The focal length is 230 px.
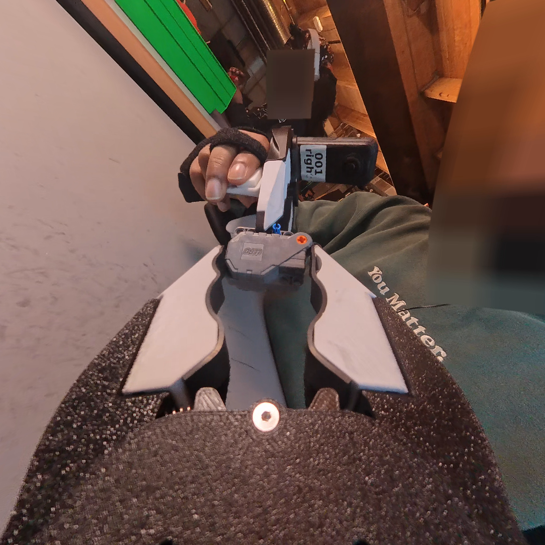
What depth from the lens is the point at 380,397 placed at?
60 millimetres

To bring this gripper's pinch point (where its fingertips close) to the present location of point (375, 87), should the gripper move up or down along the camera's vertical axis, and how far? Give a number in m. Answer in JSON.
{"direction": "up", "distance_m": 2.954}

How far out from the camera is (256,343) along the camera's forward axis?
271mm

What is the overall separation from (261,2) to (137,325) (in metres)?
6.830

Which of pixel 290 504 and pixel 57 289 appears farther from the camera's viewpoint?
pixel 57 289

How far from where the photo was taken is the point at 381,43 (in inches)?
126.59

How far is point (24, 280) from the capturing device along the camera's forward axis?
0.410 ft

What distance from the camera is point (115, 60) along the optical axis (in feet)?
1.523

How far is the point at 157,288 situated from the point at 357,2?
4.704 metres

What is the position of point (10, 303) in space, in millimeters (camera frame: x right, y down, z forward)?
(-131, 15, 115)

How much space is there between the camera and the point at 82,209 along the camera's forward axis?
0.184 meters

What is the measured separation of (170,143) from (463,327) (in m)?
0.542

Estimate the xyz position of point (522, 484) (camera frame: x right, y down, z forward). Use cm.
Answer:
(20.4, 17.3, 18.7)

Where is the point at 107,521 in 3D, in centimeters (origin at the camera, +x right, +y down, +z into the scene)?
(-2.8, 4.2, 3.8)

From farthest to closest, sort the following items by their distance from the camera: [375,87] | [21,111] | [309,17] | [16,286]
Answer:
[309,17] > [375,87] > [21,111] > [16,286]

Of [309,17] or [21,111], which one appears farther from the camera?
[309,17]

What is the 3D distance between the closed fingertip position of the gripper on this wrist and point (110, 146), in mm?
261

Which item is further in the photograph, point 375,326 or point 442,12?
point 442,12

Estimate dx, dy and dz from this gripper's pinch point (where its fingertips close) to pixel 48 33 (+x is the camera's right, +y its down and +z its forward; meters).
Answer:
(-0.301, -0.306, 0.155)

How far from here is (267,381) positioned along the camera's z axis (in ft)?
0.806

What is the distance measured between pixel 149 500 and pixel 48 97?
0.353m

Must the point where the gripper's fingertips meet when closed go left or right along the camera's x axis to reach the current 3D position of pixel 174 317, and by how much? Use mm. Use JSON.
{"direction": "left", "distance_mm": 36}

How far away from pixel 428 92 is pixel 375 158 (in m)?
4.760

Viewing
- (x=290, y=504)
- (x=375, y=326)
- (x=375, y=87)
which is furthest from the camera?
(x=375, y=87)

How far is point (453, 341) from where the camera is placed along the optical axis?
25.0 cm

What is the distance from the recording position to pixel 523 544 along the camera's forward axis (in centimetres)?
4.0

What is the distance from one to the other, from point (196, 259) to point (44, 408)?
18.9cm
